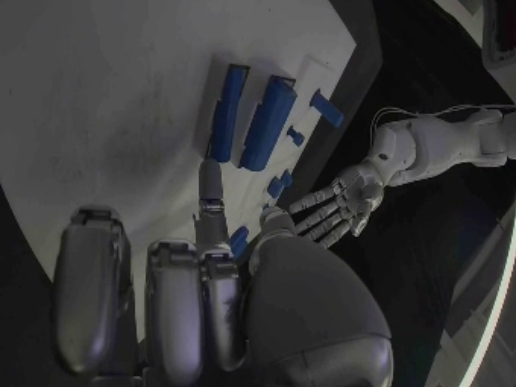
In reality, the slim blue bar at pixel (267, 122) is 0.9 inches wide.
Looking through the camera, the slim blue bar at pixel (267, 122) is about 5.9 inches away.
